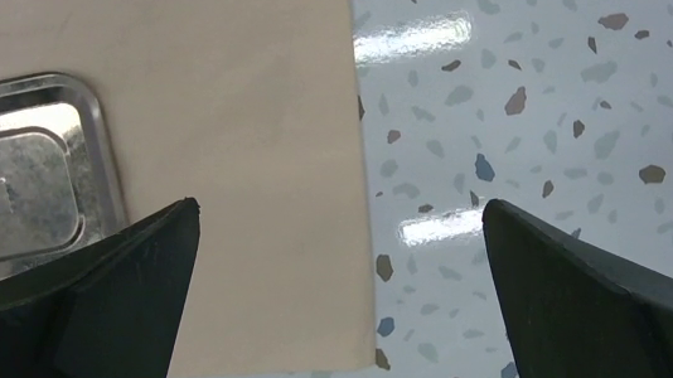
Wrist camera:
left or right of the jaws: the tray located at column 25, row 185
Left.
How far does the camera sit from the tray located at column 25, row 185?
362 millimetres.
